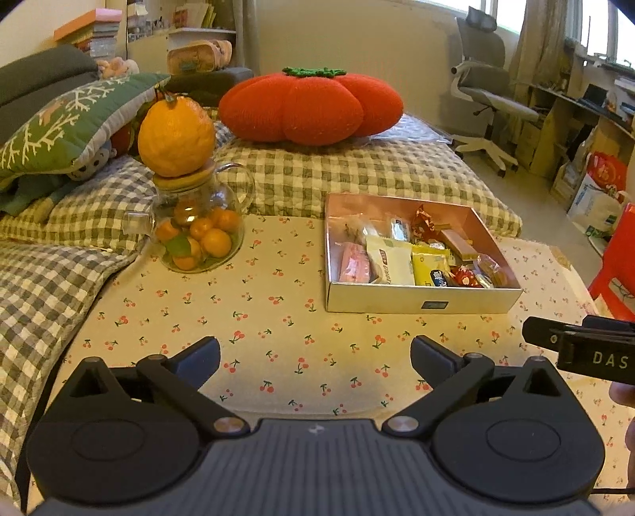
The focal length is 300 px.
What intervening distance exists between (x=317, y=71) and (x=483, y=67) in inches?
65.54

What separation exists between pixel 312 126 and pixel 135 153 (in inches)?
10.54

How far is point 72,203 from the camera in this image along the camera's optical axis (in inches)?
15.33

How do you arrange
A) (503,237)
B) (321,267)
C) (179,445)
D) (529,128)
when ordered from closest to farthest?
1. (179,445)
2. (321,267)
3. (503,237)
4. (529,128)

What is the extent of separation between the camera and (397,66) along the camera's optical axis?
1.736 metres

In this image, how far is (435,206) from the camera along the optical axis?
45.1 cm

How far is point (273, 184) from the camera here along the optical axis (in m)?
0.452

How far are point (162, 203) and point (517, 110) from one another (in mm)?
1935

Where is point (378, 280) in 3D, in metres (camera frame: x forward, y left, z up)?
(0.322, -0.071, -0.012)

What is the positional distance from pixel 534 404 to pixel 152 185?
0.546m

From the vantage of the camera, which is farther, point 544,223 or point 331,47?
point 331,47

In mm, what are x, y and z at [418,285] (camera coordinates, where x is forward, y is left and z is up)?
(334, -123, -19)

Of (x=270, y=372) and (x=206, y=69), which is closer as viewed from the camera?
(x=270, y=372)

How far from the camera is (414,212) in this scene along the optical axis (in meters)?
0.456

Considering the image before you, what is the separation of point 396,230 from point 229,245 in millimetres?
233

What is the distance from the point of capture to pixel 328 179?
45.9 centimetres

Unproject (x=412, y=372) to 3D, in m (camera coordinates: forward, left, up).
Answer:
(0.276, -0.099, -0.105)

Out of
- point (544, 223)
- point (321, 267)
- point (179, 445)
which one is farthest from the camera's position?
point (544, 223)

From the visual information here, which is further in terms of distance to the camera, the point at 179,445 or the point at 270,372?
the point at 270,372

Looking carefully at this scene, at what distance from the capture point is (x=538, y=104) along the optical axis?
5.064 feet

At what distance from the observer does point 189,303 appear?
0.334 metres

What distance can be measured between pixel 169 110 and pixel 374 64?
82.25 inches

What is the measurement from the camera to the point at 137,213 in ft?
1.108
